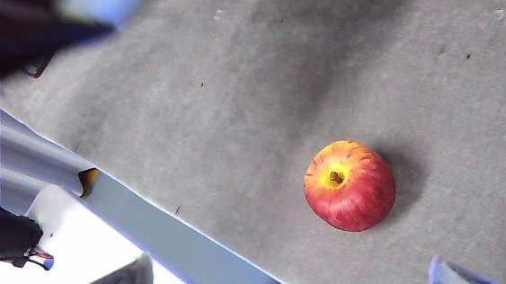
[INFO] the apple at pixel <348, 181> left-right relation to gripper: Right.
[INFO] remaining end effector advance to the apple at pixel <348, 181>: 168 millimeters.
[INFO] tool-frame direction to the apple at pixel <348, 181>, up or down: Down.
